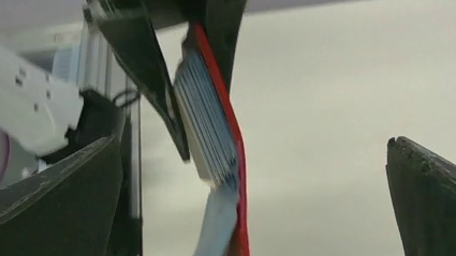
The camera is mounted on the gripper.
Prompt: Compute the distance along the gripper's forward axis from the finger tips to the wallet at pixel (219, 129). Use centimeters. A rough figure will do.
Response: 5 cm or so.

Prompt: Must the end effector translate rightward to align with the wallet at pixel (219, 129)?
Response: no

